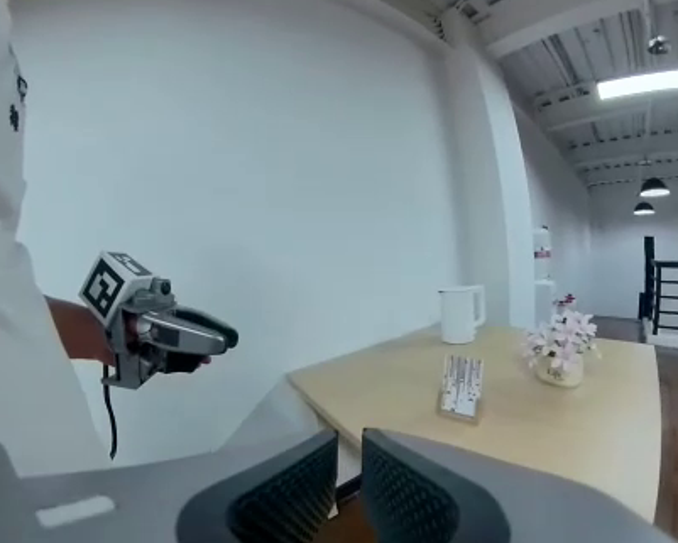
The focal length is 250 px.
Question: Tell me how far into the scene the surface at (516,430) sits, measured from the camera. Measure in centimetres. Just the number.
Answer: 37.9

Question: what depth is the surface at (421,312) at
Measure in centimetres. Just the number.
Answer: 125.4

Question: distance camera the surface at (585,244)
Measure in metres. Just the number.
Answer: 3.198

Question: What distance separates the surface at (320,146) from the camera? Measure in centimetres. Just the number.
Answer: 100.5

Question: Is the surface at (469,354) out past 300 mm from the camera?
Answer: Yes.

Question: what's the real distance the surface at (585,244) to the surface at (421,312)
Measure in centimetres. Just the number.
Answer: 415.6

